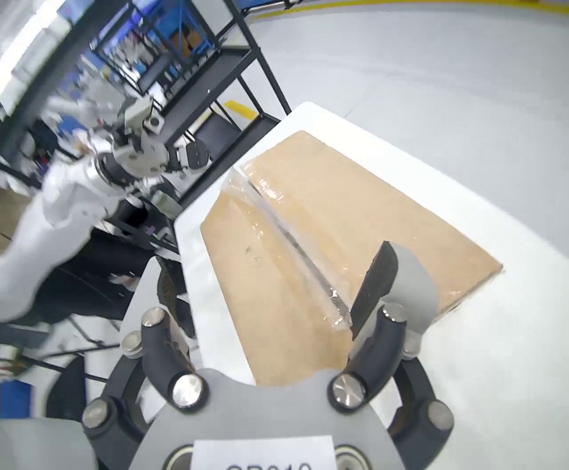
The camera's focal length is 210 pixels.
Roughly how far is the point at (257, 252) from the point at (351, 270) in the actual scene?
12.2 cm
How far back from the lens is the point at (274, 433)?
4.7 cm
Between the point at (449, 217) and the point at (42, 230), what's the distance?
66.8 cm
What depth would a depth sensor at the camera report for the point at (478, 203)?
31.6 cm
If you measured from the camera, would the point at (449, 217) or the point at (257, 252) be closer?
the point at (257, 252)
